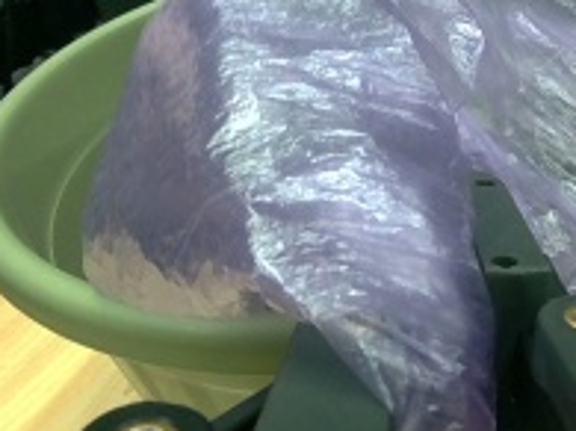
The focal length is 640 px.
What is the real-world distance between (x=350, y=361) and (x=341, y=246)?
0.017 meters

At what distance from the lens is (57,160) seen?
227mm

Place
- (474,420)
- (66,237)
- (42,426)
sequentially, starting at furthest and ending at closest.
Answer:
1. (42,426)
2. (66,237)
3. (474,420)

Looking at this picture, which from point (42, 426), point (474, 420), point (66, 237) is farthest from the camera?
point (42, 426)

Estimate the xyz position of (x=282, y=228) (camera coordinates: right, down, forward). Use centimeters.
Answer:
(0.0, 0.2, 8.5)

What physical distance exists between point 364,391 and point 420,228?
27 millimetres

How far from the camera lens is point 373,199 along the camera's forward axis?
0.285 ft

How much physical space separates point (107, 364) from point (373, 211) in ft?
1.118

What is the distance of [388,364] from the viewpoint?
70 mm

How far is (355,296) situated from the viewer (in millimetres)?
77

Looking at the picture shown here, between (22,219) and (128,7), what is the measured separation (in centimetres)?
145.0

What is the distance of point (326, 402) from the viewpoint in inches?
2.51

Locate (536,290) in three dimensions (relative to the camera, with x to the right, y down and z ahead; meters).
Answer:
(0.031, 0.010, 0.077)

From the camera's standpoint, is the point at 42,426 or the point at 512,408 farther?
the point at 42,426

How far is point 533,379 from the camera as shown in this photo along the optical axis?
7.4 centimetres

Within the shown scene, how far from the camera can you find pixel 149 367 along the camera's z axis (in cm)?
11.4

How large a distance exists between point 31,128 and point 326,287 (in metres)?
0.168

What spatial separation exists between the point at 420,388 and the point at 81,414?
0.331m

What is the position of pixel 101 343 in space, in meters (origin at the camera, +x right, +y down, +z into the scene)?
(-0.031, 0.022, 0.116)

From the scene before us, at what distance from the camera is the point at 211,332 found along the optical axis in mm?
104

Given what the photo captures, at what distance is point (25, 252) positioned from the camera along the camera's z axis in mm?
151
